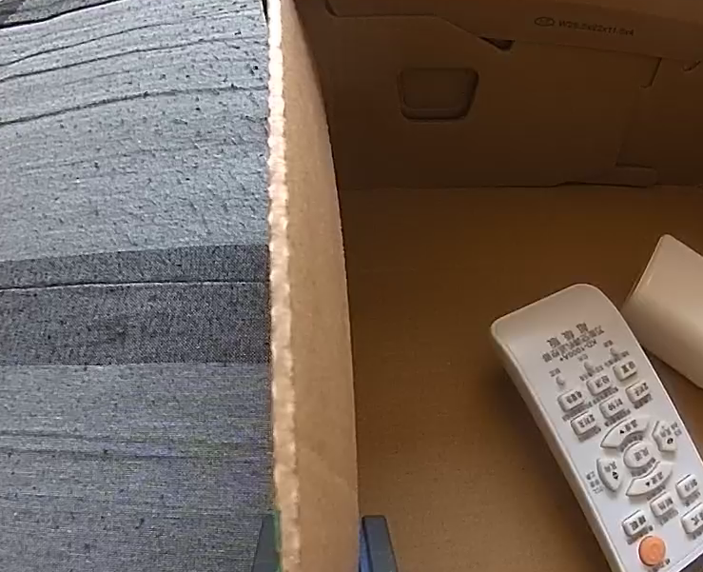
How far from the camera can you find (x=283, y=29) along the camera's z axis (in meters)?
0.137

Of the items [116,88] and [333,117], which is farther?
[116,88]

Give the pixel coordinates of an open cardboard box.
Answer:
(302,261)

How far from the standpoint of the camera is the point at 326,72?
20.1cm

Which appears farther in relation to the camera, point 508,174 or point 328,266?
point 508,174

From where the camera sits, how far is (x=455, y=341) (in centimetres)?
20.9

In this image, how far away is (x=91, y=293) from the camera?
0.733 feet

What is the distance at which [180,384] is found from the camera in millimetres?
201

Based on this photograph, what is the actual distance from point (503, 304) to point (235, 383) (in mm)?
104

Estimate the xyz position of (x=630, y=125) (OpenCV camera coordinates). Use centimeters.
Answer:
(12.0, -7.4, 22.9)

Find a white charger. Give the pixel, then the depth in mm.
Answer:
(694, 312), 189 mm

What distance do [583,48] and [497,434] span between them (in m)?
0.146

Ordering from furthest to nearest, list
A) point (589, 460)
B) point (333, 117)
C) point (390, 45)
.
point (333, 117)
point (390, 45)
point (589, 460)

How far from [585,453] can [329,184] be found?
10.9 centimetres

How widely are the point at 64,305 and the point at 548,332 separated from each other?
186mm

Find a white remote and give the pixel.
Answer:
(623, 469)

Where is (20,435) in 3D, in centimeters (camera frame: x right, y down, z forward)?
(-12.3, 5.2, 18.8)

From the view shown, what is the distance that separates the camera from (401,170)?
0.243m

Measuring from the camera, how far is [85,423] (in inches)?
7.54

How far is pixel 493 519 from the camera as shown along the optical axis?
0.572 ft
